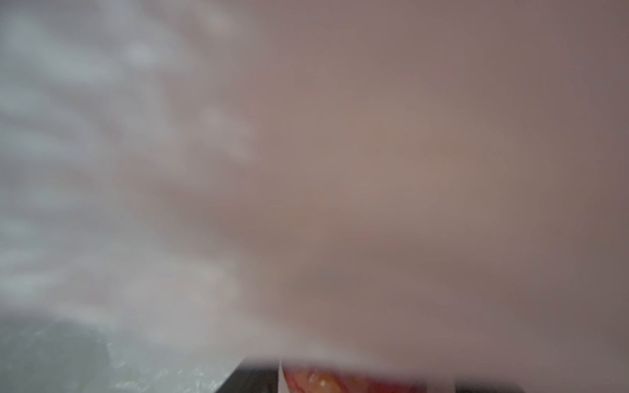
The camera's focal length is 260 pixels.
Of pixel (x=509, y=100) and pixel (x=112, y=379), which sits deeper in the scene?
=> pixel (x=112, y=379)
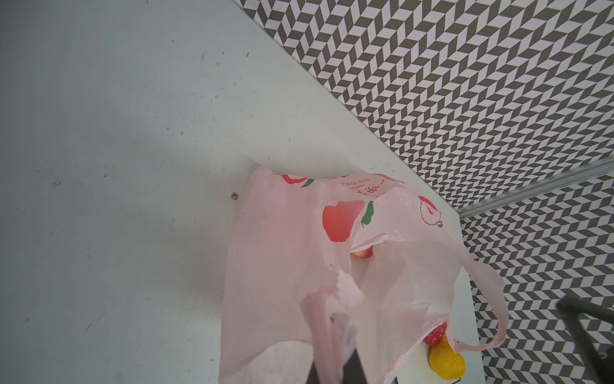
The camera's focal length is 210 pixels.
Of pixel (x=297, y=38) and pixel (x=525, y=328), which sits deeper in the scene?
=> pixel (x=525, y=328)
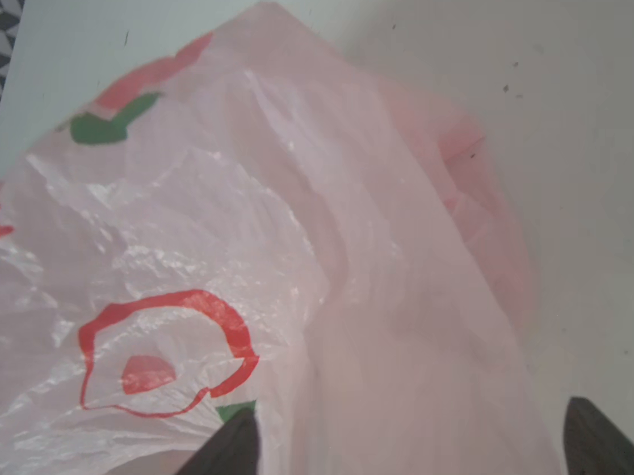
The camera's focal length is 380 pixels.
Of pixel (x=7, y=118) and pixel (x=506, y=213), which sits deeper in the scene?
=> pixel (x=7, y=118)
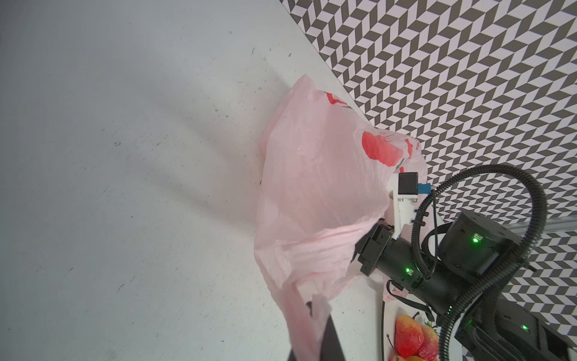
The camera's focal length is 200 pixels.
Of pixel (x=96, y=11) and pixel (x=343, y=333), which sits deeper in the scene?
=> pixel (x=343, y=333)
